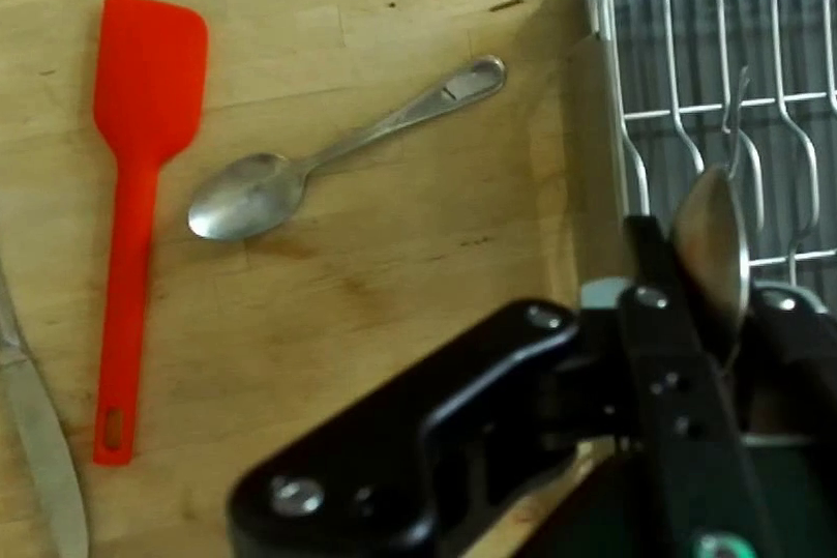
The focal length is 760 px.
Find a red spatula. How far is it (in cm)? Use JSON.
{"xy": [153, 31], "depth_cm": 41.5}
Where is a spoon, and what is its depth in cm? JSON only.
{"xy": [249, 199], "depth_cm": 41.4}
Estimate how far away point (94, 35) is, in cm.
41.7
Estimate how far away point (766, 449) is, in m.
0.095
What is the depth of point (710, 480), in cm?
7.8
